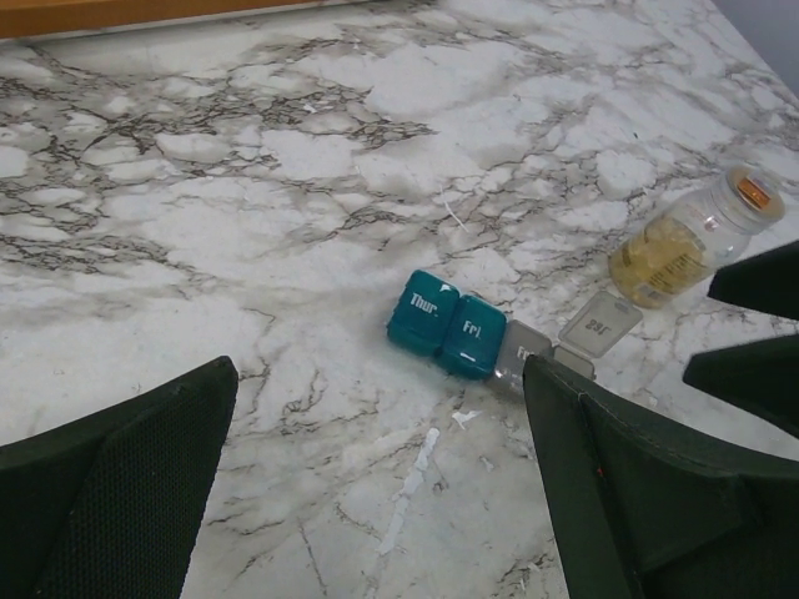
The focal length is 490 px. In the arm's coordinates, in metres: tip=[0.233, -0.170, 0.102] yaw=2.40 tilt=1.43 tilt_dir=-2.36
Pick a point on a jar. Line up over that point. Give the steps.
Jar: pixel (705, 230)
Going straight down, the gripper lands at: (325, 446)
Error right in the picture ≈ 0.198 m
Error up in the picture ≈ 0.119 m
Picture right, in the arm's axes = (cos(yaw), sin(yaw)) = (cos(2.40), sin(2.40)) = (-0.737, 0.675)
Picture up, in the arm's axes = (-sin(yaw), cos(yaw)) = (-0.675, -0.737)
Move = error right × picture right + error up × picture up = 0.198 × (-0.737, 0.675) + 0.119 × (-0.675, -0.737) = (-0.226, 0.046) m
Goal = tip + move = (0.233, -0.170) + (-0.226, 0.046) = (0.007, -0.124) m
Distance to move = √((-0.226)² + 0.046²) = 0.231 m
Lined up before the move (within 0.02 m)? 0.231 ≥ 0.02, so no
